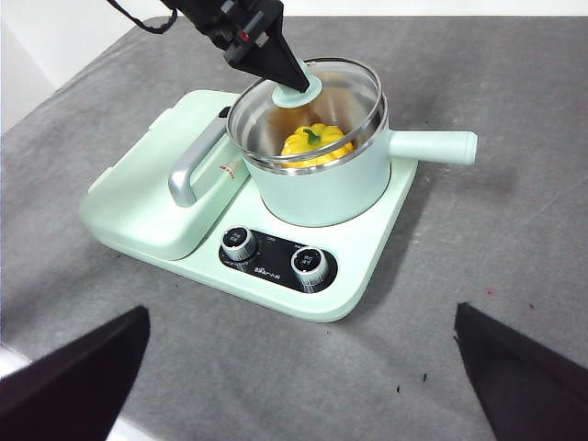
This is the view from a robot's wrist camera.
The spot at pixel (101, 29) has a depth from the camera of 120.0 cm.
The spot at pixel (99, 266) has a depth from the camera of 54.9 cm.
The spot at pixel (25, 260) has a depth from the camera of 58.8 cm.
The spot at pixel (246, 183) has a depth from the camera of 50.7 cm.
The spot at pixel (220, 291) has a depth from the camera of 48.2 cm.
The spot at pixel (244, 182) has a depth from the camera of 50.8 cm.
